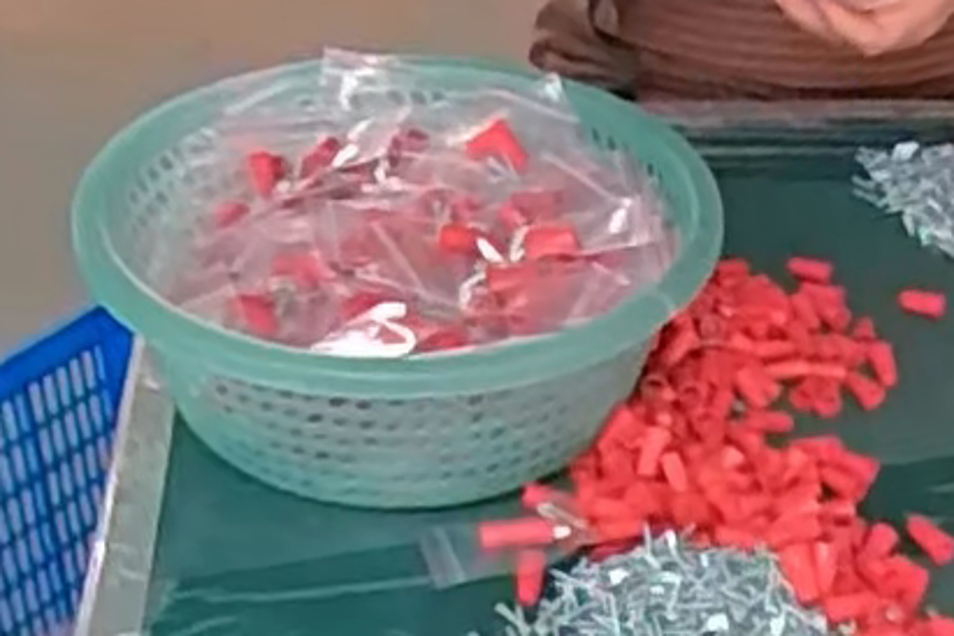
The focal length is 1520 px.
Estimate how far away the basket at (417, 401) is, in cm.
69.5
